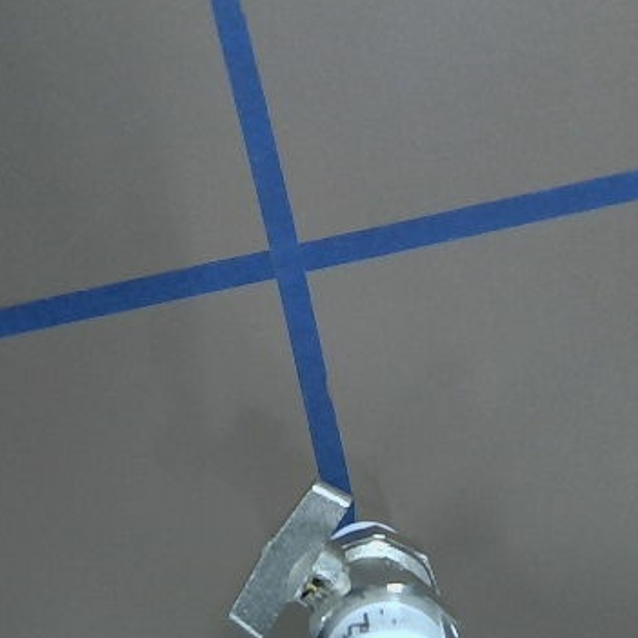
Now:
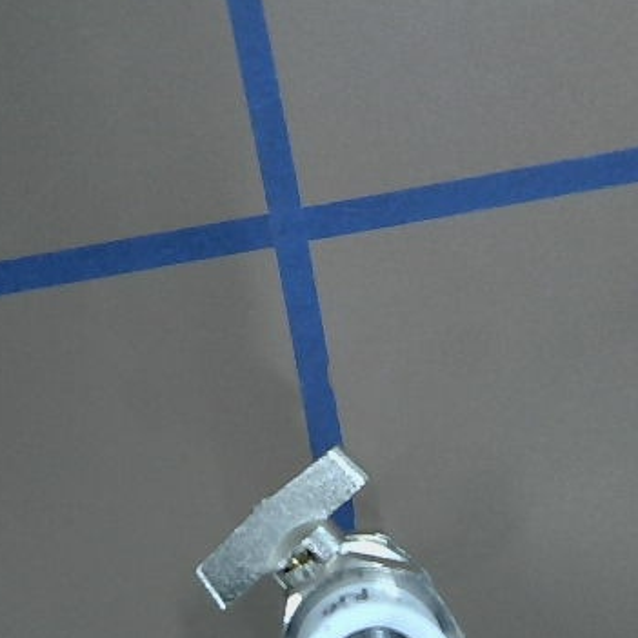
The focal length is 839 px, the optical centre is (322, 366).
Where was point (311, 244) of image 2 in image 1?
[308, 275]
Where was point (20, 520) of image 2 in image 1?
[59, 528]
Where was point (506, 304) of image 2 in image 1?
[480, 320]
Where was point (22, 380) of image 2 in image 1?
[58, 404]
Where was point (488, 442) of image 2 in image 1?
[469, 442]
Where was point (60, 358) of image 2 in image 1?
[91, 383]
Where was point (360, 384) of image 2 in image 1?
[355, 395]
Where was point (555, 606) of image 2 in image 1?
[535, 584]
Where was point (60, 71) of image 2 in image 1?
[84, 133]
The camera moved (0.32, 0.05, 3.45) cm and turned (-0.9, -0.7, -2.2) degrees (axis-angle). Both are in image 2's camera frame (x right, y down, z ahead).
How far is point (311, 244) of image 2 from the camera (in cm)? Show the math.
Match in image 1: (308, 275)
Lens distortion: small
Corrected for the turn = (308, 275) rotated by (0.9, 0.7, 2.2) degrees = (322, 261)
Disparity in y = 261 - 244 = 17 px
Pixels from centre = 261 - 366 = -105 px
Depth = (focal length * move down - pixels from centre * move ahead) / disparity = (839 * 0.05 - (-105) * 3.45) / 17 = (41.95 - (-362.25)) / 17 = 404.2 / 17 = 23.8 cm
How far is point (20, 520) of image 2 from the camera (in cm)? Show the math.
Match in image 1: (59, 528)
Lens distortion: small
Corrected for the turn = (59, 528) rotated by (0.9, 0.7, 2.2) degrees = (65, 504)
Disparity in x = 65 - 20 = 45 px
Pixels from centre = 65 - 322 = -257 px
Depth = (focal length * move right - pixels from centre * move ahead) / disparity = (839 * 0.32 - (-257) * 3.45) / 45 = (268.48 - (-886.65)) / 45 = 1155.13 / 45 = 25.7 cm
